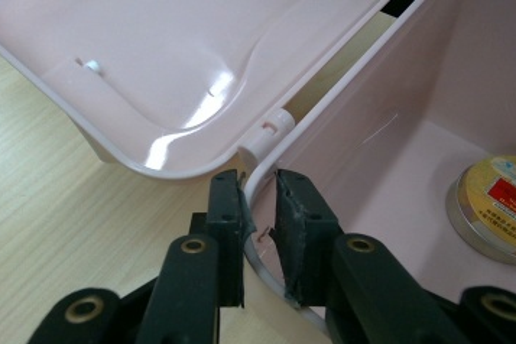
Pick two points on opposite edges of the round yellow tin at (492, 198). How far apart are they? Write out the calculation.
Physical size ≈ 6.7 cm
Edge pixels: (492, 156), (492, 258)
Apparent size = 258 − 156 = 102 px
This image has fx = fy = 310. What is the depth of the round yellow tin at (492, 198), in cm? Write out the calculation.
Depth = focal length × physical size ÷ apparent size = 310 × 6.7 ÷ 102 = 20.4 cm
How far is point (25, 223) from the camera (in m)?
0.225
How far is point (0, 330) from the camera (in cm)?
19.1
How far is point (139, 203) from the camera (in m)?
0.231
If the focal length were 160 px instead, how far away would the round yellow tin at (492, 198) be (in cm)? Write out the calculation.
Depth = focal length × physical size ÷ apparent size = 160 × 6.7 ÷ 102 = 10.5 cm
